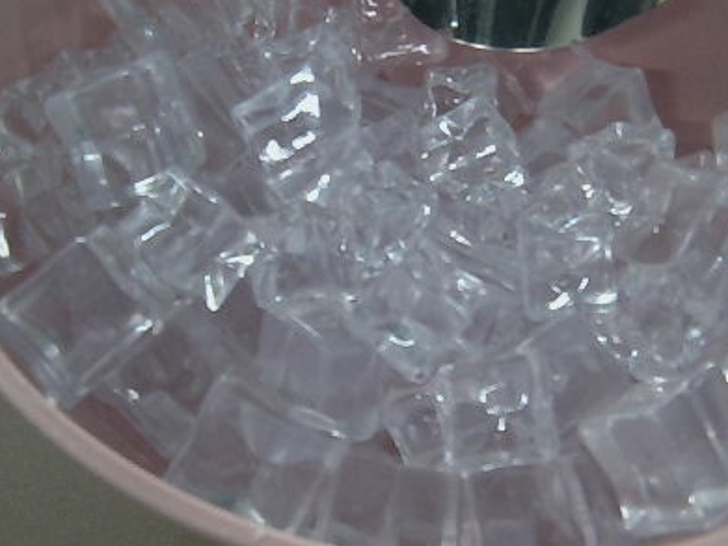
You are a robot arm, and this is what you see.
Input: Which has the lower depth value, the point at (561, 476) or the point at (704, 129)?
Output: the point at (561, 476)
